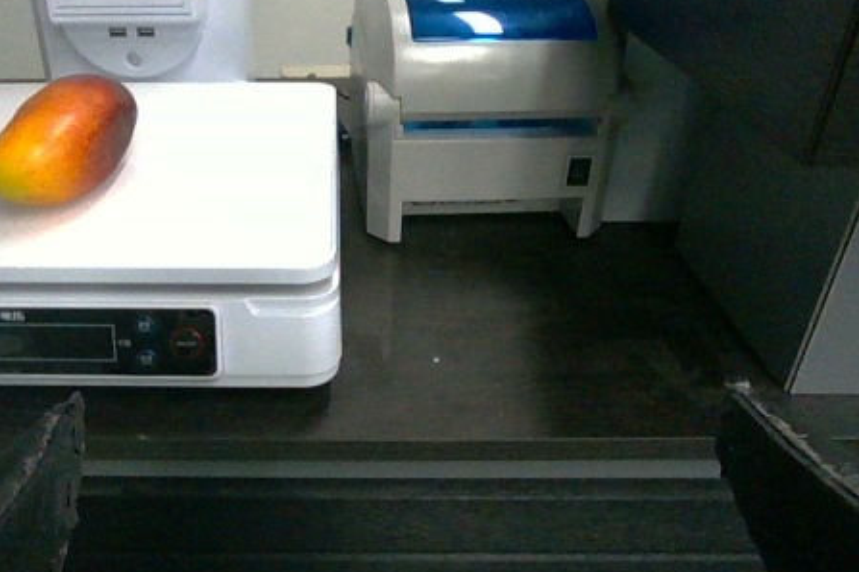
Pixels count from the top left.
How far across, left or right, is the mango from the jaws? left 5.9 in
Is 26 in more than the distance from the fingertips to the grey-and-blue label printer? yes
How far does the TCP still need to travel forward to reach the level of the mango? about 12.0 in
